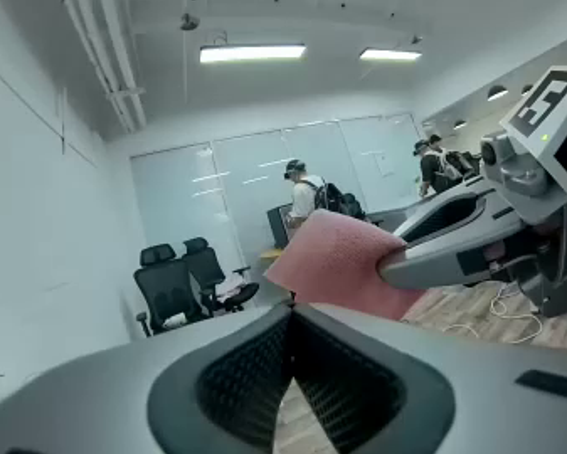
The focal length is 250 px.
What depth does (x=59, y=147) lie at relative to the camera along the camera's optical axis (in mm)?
1473

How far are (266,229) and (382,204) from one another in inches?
82.29

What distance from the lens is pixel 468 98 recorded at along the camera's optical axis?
4.111 metres

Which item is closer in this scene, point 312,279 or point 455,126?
point 312,279

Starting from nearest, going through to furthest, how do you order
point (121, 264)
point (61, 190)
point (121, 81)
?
point (61, 190) → point (121, 81) → point (121, 264)

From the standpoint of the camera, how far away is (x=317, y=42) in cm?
316.0

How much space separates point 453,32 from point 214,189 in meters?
5.622

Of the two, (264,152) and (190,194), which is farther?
(264,152)

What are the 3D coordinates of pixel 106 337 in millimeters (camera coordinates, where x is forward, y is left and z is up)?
(1666, 1314, -872)

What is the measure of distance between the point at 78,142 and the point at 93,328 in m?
1.591

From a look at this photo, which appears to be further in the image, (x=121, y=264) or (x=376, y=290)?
(x=121, y=264)

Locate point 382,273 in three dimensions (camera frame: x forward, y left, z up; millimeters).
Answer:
(177, -71, -35)

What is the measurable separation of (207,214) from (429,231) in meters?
3.228

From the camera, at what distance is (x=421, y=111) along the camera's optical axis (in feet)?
15.292

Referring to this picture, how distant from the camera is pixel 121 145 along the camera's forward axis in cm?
281.8

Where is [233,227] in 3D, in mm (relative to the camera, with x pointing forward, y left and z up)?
(3325, 664, -19)

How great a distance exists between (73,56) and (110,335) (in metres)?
2.631

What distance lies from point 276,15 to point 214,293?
3.312m

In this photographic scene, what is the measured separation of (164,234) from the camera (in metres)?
3.018

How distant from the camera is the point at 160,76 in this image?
295.3cm

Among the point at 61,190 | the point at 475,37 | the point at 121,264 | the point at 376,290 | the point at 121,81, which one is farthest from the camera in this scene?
the point at 475,37

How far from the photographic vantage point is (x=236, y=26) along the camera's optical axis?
2433 mm

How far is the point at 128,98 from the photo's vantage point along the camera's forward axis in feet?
7.618
